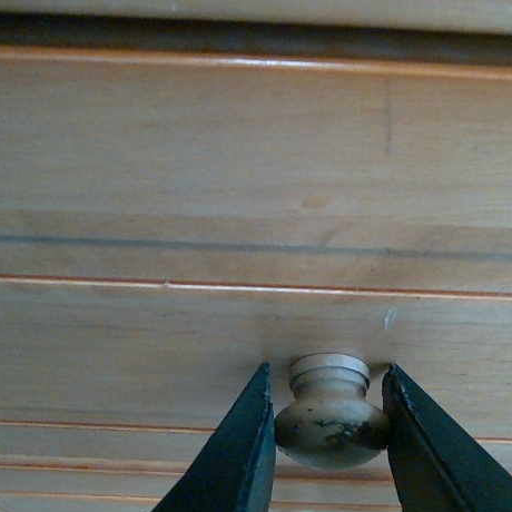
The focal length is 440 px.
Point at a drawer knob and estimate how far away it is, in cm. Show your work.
Position in the image: (332, 413)
Endpoints: (332, 353), (332, 468)
Apparent span = 468 - 353 = 115 px
Physical span ~ 2.3 cm
Depth = focal length * physical span / apparent span = 440 * 2.3 / 115 = 8.8 cm
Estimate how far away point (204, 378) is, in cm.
10.6
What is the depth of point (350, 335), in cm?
9.1
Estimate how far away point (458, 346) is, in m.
0.093
